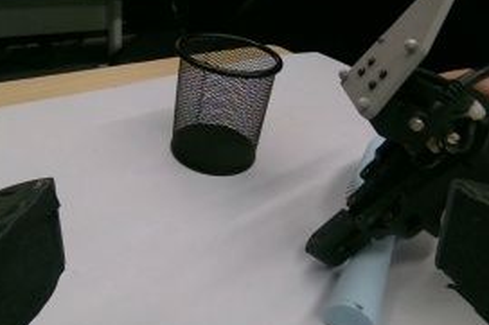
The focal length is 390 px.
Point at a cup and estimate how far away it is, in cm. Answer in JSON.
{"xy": [218, 122], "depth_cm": 32.0}
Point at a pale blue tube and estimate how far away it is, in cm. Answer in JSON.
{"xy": [353, 306], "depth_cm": 22.4}
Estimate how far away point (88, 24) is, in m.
1.695
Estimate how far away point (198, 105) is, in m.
0.315
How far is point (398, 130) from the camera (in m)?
0.204
